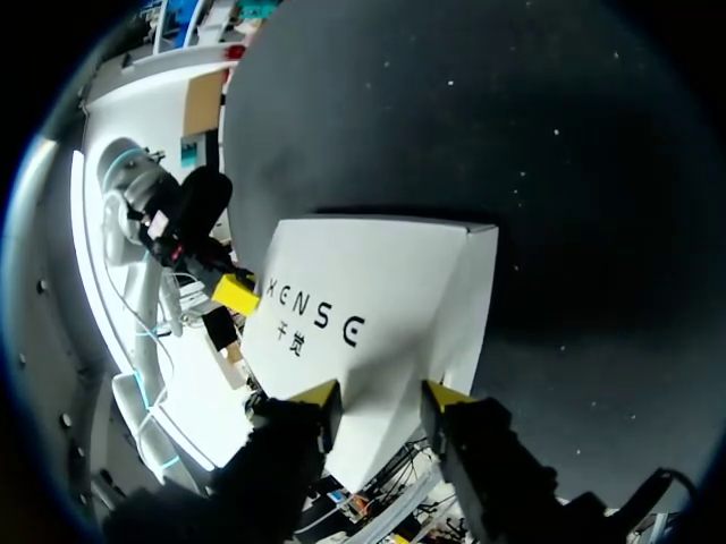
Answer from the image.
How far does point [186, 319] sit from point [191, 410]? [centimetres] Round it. 249 centimetres
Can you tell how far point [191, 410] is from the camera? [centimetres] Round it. 242 centimetres
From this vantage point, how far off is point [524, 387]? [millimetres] 137 millimetres
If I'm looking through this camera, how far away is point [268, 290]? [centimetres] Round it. 23 centimetres
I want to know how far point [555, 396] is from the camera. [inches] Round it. 5 inches
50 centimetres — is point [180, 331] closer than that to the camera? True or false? false
